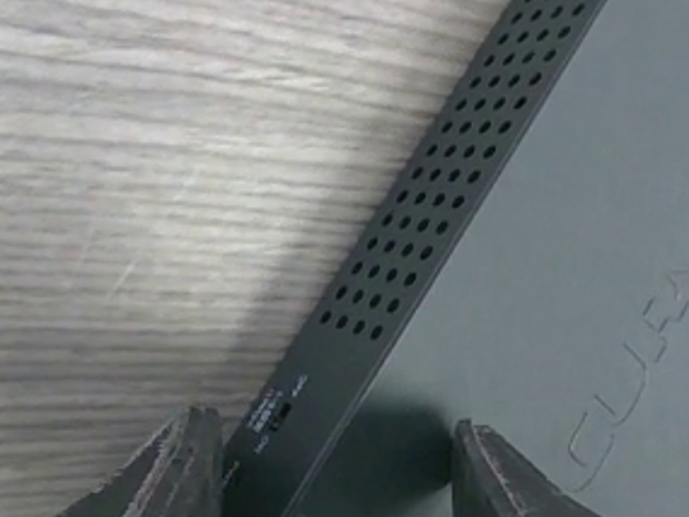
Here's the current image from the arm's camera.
what depth is point (530,155) at
No need to be exact.
Answer:
About 16 centimeters.
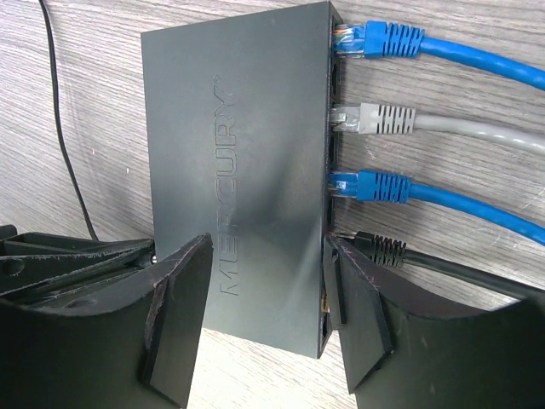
what depth is point (400,98) at
No need to be exact.
Answer:
About 15 centimeters.
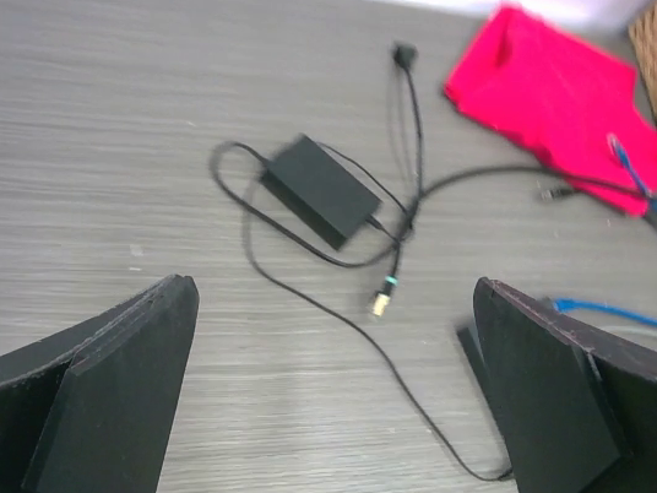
what depth is point (473,210) at
No need to be exact.
Answer:
About 52 centimeters.
